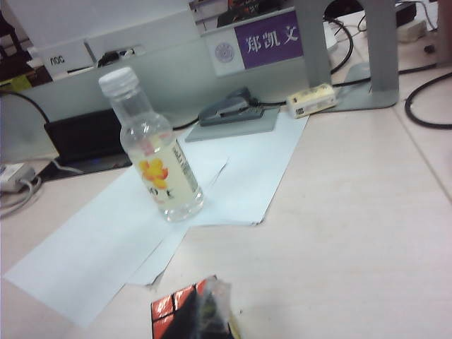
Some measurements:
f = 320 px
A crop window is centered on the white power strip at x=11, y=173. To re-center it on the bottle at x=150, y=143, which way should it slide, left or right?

Right.

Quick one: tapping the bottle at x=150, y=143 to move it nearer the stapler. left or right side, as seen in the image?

Left.

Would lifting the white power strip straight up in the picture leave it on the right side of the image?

No.

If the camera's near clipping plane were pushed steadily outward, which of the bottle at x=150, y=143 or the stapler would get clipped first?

The bottle.

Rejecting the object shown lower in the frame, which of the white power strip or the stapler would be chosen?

The stapler.

